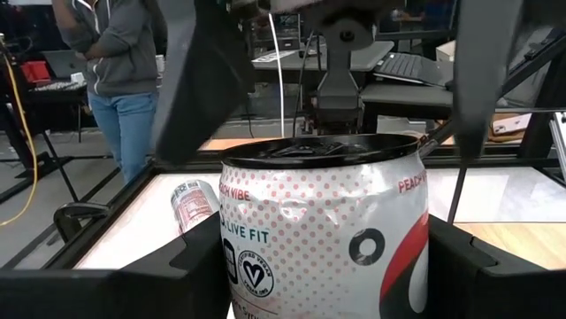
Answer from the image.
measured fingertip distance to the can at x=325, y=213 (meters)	0.05
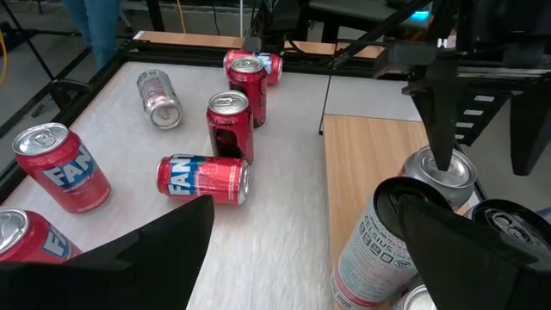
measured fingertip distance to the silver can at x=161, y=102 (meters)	0.44
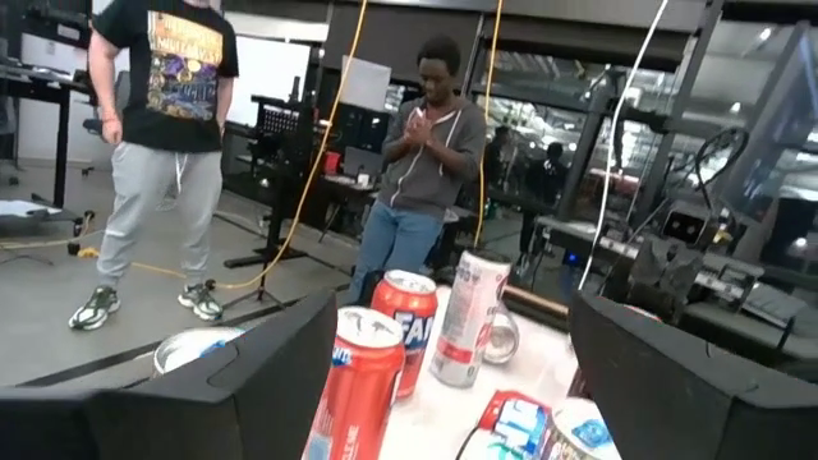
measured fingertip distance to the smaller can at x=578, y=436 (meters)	0.15
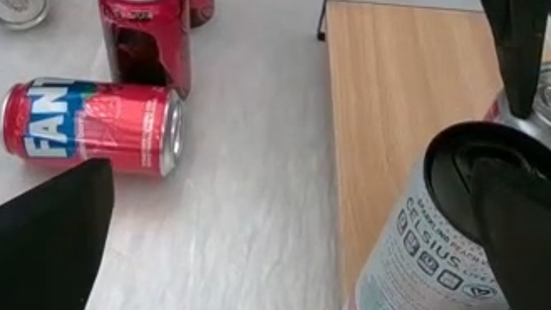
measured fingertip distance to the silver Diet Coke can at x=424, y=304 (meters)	0.14
